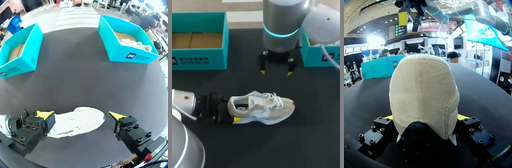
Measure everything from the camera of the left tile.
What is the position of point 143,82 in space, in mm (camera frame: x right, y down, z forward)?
(382, -16, 357)

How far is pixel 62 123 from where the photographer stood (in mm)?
208

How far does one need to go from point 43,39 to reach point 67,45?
207mm

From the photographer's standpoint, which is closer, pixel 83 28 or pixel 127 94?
pixel 127 94

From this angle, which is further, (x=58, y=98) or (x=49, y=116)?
(x=58, y=98)

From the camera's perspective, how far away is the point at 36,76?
33.1cm

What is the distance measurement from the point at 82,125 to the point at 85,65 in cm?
27.0

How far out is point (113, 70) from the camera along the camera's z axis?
36.0 centimetres

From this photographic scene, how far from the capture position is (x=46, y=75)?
1.103ft

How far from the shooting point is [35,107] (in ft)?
0.966

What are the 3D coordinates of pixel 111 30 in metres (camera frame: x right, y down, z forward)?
(0.131, -0.255, 0.261)

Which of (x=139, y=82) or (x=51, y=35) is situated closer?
(x=139, y=82)

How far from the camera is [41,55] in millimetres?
362

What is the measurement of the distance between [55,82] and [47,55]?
18.3 centimetres

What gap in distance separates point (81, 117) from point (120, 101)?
0.695 ft

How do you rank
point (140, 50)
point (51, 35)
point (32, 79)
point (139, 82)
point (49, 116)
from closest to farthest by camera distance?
point (49, 116) < point (140, 50) < point (32, 79) < point (139, 82) < point (51, 35)

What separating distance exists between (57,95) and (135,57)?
458 mm

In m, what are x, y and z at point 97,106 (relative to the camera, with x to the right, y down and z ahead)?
(0.059, 0.098, 0.314)

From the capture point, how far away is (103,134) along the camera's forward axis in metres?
0.282

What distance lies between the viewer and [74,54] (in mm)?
371

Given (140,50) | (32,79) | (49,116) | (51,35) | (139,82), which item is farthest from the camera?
(51,35)

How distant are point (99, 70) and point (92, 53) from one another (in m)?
0.107

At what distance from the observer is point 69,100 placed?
1.032 ft
